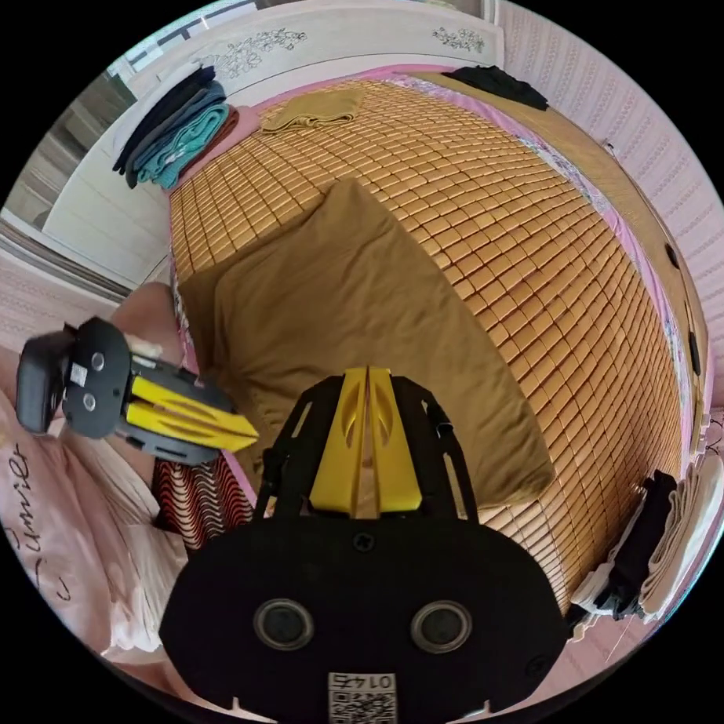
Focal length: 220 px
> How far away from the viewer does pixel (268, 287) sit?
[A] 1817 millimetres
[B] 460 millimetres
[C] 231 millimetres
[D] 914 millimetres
C
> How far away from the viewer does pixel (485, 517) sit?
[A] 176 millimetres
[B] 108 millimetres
A
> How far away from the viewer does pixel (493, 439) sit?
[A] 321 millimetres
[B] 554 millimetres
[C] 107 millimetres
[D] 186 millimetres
D
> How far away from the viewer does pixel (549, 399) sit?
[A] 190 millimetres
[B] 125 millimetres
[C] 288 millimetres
A
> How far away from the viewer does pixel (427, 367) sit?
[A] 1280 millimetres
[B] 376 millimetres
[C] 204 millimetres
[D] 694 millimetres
C
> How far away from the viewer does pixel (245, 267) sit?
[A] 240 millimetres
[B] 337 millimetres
A
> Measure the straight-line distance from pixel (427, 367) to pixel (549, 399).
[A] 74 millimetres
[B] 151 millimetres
B
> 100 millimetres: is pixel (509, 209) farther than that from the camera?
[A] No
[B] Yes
B
